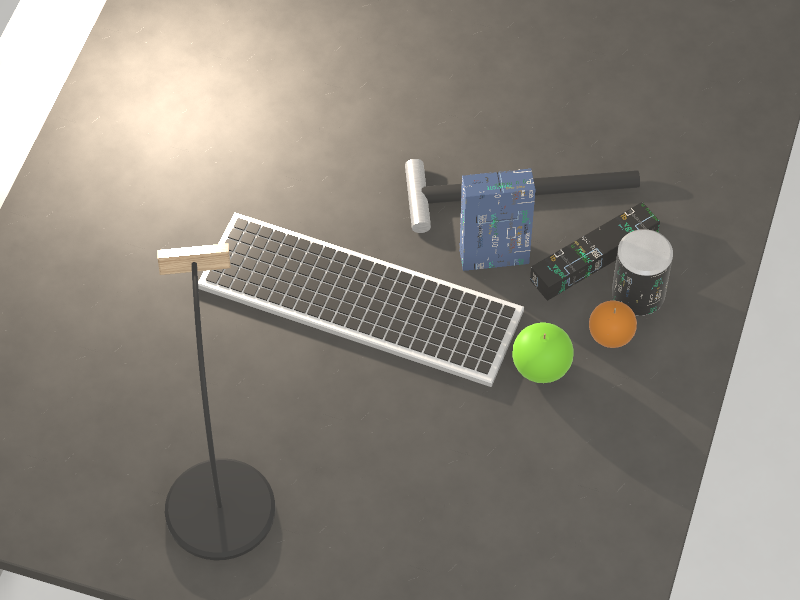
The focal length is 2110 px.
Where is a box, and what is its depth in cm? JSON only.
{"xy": [589, 252], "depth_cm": 290.9}
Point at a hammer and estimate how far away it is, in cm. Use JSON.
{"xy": [543, 187], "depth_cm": 298.6}
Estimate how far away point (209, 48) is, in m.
3.151
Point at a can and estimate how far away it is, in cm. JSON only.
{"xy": [642, 271], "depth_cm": 280.6}
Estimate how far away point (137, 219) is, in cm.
298.7
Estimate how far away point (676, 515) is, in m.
2.735
